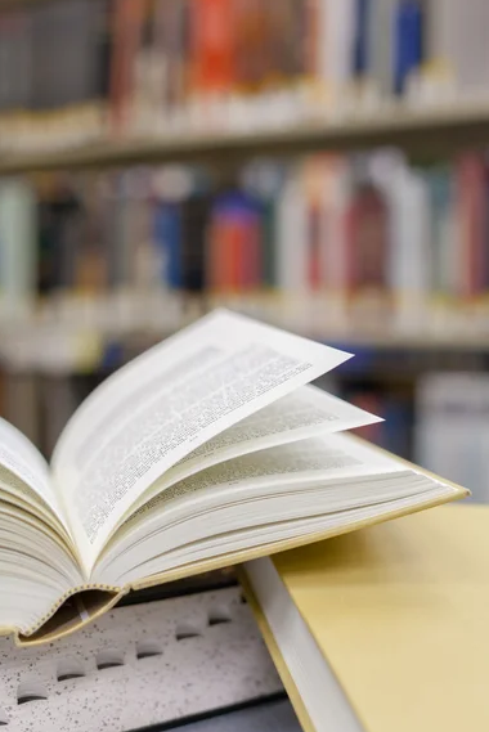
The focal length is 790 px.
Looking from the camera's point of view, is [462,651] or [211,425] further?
[211,425]

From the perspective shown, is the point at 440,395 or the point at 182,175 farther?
the point at 182,175

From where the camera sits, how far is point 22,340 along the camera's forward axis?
170cm

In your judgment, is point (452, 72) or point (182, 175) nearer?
point (452, 72)

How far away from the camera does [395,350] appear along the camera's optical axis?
1650mm

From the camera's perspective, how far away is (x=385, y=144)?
1.67 m

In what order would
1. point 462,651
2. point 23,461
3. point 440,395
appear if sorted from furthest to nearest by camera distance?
point 440,395
point 23,461
point 462,651

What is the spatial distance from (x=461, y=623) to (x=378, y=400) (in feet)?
3.65

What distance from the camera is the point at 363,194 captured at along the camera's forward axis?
1385 millimetres

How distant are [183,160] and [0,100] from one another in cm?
42

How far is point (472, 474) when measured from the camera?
4.12ft

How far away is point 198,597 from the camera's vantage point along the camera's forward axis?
42 centimetres

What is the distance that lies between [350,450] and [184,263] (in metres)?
1.12

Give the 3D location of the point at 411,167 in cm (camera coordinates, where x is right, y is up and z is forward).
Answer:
(35, 42, 168)

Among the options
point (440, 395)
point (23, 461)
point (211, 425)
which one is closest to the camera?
point (211, 425)

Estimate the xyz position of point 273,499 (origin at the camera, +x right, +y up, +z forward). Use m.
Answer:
(0.01, -0.06, 0.38)

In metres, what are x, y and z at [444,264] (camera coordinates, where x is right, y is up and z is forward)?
(0.34, 0.17, 1.33)

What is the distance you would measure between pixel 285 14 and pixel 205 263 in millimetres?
467

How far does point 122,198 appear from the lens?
1.58 m

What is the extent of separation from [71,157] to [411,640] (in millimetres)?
1605

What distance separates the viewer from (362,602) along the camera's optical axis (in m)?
0.36

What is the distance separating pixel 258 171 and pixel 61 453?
1.33 m

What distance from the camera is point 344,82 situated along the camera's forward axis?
136 cm
